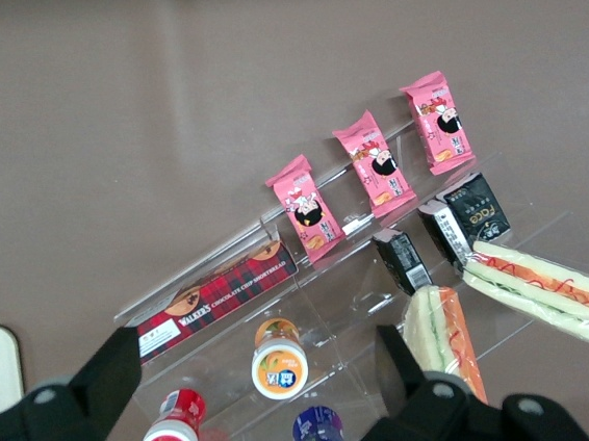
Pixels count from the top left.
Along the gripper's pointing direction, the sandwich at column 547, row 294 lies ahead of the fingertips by 19.6cm.
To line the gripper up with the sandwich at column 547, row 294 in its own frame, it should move 24.3cm right and 6.5cm down.
